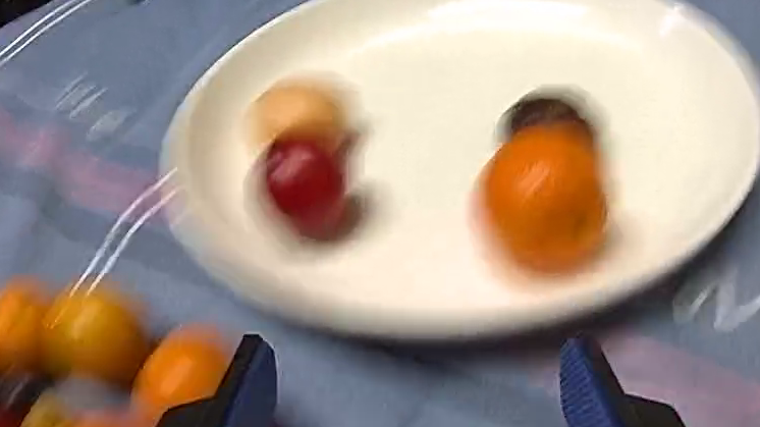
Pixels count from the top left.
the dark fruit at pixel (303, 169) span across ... 2.8 centimeters
